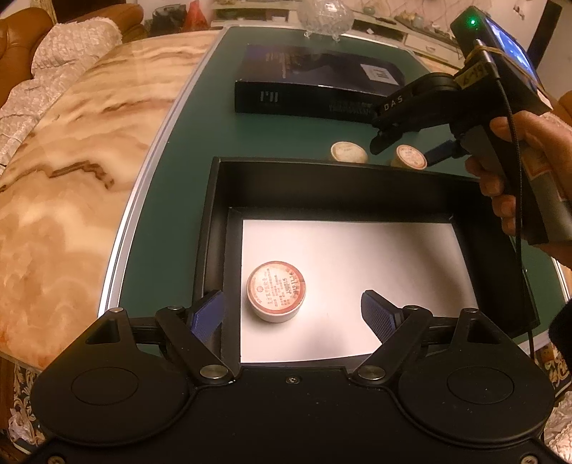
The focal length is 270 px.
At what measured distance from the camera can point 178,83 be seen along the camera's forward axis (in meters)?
0.395

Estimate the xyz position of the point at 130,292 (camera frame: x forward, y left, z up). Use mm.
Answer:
(187, 133, -51)

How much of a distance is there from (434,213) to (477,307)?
11.3 centimetres

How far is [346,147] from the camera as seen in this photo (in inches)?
10.86

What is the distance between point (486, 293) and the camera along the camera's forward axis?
0.696ft

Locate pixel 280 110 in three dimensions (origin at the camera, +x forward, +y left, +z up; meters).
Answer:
(0.328, 0.015, 0.159)

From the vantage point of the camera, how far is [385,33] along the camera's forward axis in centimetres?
155.1

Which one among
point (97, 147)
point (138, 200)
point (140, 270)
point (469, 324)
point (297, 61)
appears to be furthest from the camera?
point (297, 61)

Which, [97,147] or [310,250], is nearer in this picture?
[310,250]

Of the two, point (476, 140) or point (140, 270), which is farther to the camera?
point (140, 270)

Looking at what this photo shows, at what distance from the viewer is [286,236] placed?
0.758 feet

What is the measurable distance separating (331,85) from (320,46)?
34.1 cm

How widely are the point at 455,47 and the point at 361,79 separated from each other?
2.178 m

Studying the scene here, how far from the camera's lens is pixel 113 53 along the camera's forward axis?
0.514 m

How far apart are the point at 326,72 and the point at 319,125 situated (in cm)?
8.5

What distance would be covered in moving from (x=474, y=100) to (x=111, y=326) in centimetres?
24.8

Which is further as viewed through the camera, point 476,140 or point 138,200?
point 138,200

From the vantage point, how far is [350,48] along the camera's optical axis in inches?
21.97

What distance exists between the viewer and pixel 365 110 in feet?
1.088

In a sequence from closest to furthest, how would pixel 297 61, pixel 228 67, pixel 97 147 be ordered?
pixel 97 147 → pixel 297 61 → pixel 228 67

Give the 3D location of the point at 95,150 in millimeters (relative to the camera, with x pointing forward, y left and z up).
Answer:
(287, 274, 112)

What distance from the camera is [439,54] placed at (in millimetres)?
1602

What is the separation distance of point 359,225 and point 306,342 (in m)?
0.119
